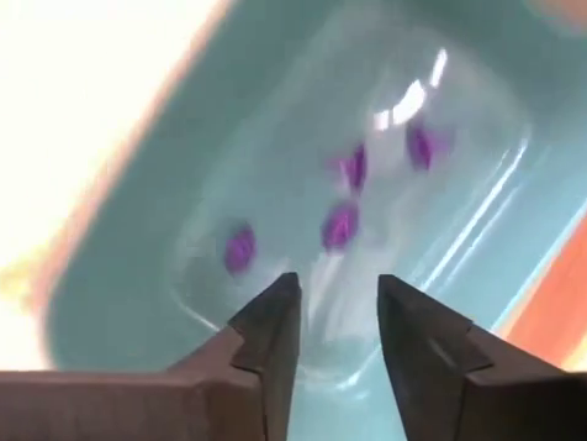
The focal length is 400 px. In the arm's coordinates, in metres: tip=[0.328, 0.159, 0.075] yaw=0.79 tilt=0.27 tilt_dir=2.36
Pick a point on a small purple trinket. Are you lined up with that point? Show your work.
Small purple trinket: at (342, 224)
Where the gripper would land: (329, 251)
Error right in the image ≈ 0.006 m
Error up in the image ≈ 0.013 m
Image right, in the arm's axes = (cos(yaw), sin(yaw)) = (cos(0.79), sin(0.79)) = (0.704, 0.710)
Image up, in the arm's axes = (-sin(yaw), cos(yaw)) = (-0.710, 0.704)
Move = error right × image right + error up × image up = 0.006 × (0.704, 0.710) + 0.013 × (-0.710, 0.704) = (-0.005, 0.013) m
New position = tip + move = (0.328, 0.159) + (-0.005, 0.013) = (0.323, 0.172) m
Length of the move = √((-0.005)² + 0.013²) = 0.014 m
Lined up (within 0.02 m)? 0.014 < 0.02, so yes
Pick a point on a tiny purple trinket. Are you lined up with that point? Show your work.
Tiny purple trinket: at (429, 142)
Where the gripper would land: (329, 251)
Error right in the image ≈ 0.047 m
Error up in the image ≈ 0.051 m
Image right, in the arm's axes = (cos(yaw), sin(yaw)) = (cos(0.79), sin(0.79)) = (0.704, 0.710)
Image up, in the arm's axes = (-sin(yaw), cos(yaw)) = (-0.710, 0.704)
Move = error right × image right + error up × image up = 0.047 × (0.704, 0.710) + 0.051 × (-0.710, 0.704) = (-0.003, 0.069) m
New position = tip + move = (0.328, 0.159) + (-0.003, 0.069) = (0.325, 0.228) m
Length of the move = √((-0.003)² + 0.069²) = 0.069 m
Lined up (within 0.02 m)? 0.069 ≥ 0.02, so no
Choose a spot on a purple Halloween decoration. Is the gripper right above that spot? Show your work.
Purple Halloween decoration: at (352, 164)
Where the gripper would land: (329, 251)
Error right in the image ≈ 0.010 m
Error up in the image ≈ 0.041 m
Image right, in the arm's axes = (cos(yaw), sin(yaw)) = (cos(0.79), sin(0.79)) = (0.704, 0.710)
Image up, in the arm's axes = (-sin(yaw), cos(yaw)) = (-0.710, 0.704)
Move = error right × image right + error up × image up = 0.010 × (0.704, 0.710) + 0.041 × (-0.710, 0.704) = (-0.022, 0.036) m
New position = tip + move = (0.328, 0.159) + (-0.022, 0.036) = (0.306, 0.195) m
Length of the move = √((-0.022)² + 0.036²) = 0.042 m
Lined up (within 0.02 m)? 0.042 ≥ 0.02, so no
